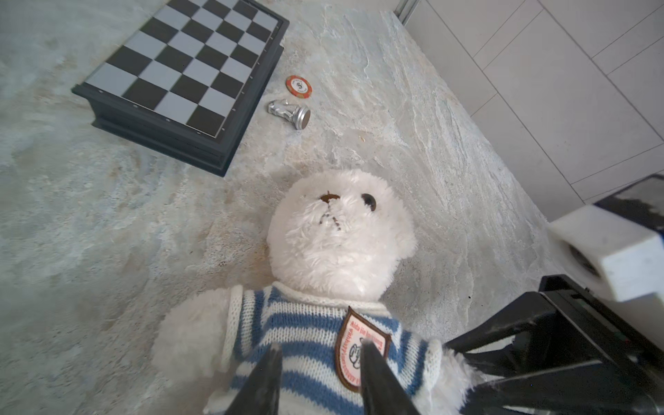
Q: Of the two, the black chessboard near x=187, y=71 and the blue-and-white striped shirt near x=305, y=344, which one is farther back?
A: the black chessboard
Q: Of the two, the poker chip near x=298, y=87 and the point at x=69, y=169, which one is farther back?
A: the poker chip near x=298, y=87
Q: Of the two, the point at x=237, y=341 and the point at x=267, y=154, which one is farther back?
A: the point at x=267, y=154
